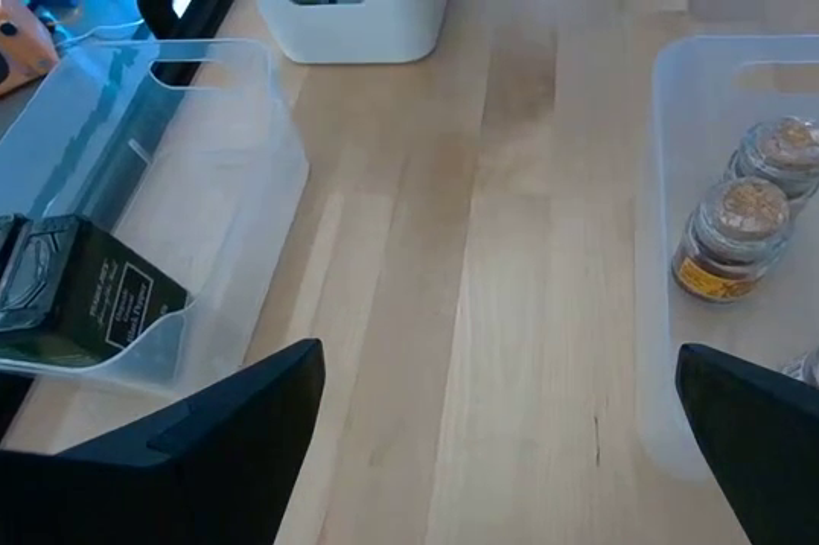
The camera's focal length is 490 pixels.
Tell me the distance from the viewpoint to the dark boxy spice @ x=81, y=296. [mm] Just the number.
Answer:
214
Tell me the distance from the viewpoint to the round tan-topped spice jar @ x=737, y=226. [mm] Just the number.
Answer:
203
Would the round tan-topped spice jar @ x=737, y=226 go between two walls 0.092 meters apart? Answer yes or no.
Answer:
yes
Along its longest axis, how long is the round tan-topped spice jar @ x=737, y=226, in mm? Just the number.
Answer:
62
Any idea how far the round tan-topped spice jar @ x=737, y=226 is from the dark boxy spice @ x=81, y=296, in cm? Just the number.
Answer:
28.3
